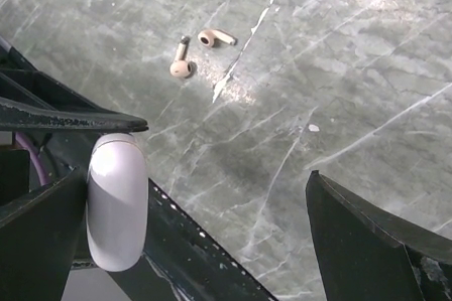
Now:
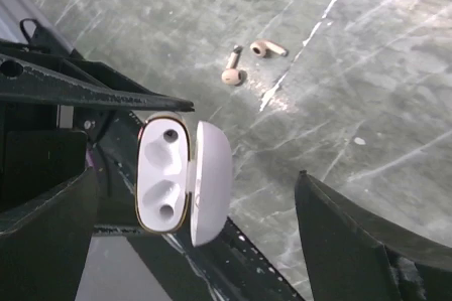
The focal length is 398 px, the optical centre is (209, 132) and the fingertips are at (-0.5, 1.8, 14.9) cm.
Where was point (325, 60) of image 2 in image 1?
[275, 47]
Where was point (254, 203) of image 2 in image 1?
[212, 198]
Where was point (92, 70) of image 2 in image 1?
[30, 84]
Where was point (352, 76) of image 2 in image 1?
[303, 62]
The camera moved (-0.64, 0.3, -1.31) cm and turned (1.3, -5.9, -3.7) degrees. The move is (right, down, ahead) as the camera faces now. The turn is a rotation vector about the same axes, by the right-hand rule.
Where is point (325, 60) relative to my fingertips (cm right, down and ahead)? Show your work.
In image 1: (275, 47)
Lens distortion: small
Corrected for the turn = (275, 47) rotated by (-1.3, 5.9, 3.7) degrees = (323, 60)
Disparity in x = 323 - 325 = -2 px, too small to triangulate
Depth by eye ~ 32.1 cm
Right of the camera = (x - centre x) * depth / focal length = (325 - 209) * 32.1 / 398 = 9.4 cm
Down from the camera = (y - centre y) * depth / focal length = (60 - 132) * 32.1 / 398 = -5.8 cm
Offset = (right, down, depth) - fingertips = (9.4, -5.8, 32.1) - (-0.5, 1.8, 14.9) = (9.9, -7.6, 17.2) cm
Between the fingers? no
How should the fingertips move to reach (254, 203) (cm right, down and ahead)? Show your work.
In image 1: (212, 198)
Lens distortion: small
Corrected for the turn = (212, 198) rotated by (-1.3, 5.9, 3.7) degrees = (249, 209)
Disparity in y = 209 - 203 = 6 px, too small to triangulate
Depth by eye ~ 36.1 cm
Right of the camera = (x - centre x) * depth / focal length = (254 - 209) * 36.1 / 398 = 4.1 cm
Down from the camera = (y - centre y) * depth / focal length = (203 - 132) * 36.1 / 398 = 6.4 cm
Offset = (right, down, depth) - fingertips = (4.1, 6.4, 36.1) - (-0.5, 1.8, 14.9) = (4.6, 4.6, 21.2) cm
Between the fingers? no
